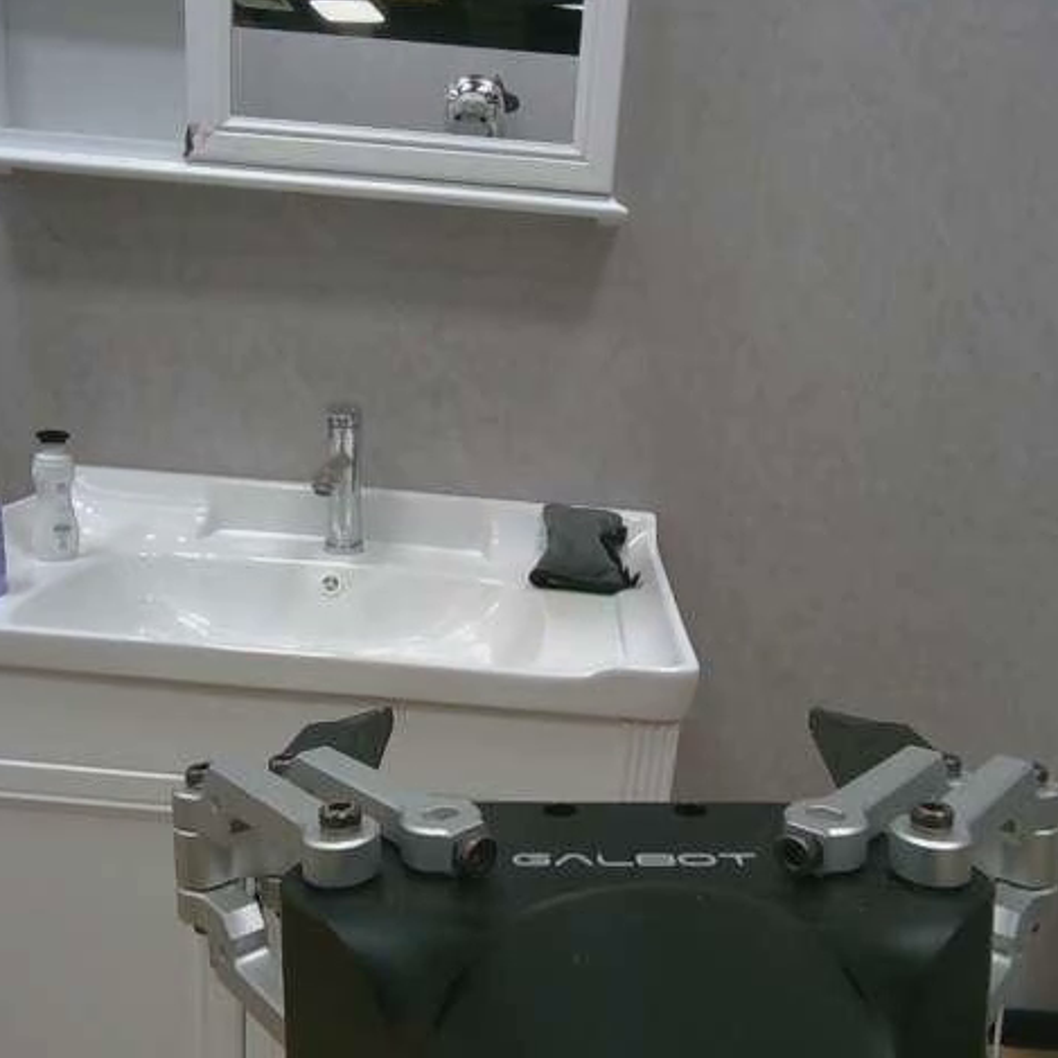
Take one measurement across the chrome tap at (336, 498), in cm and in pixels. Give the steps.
True span: about 18.8 cm
Opposite edges: (335, 404), (338, 551)
Span in the image = sqrt((338 - 335)^2 + (551 - 404)^2) = 147 px
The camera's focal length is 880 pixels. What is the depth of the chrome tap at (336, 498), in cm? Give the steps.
Depth = focal length * true span / span in the image = 880 * 18.8 / 147 = 112.5 cm
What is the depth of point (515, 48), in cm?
96.3
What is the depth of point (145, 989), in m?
0.842
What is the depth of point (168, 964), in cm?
83.4
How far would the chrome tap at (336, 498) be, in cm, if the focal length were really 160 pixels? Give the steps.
Depth = focal length * true span / span in the image = 160 * 18.8 / 147 = 20.5 cm
